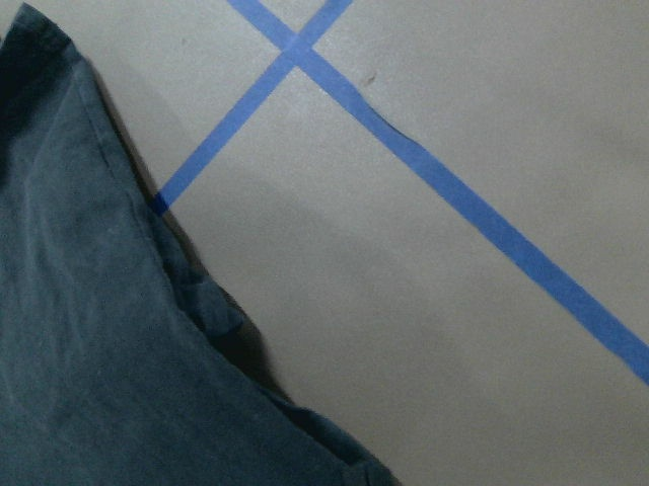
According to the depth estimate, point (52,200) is 23 cm from the camera.
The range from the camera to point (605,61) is 18 cm.
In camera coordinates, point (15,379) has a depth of 23 cm.
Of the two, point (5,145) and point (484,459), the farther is point (5,145).
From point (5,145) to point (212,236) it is 14 cm.
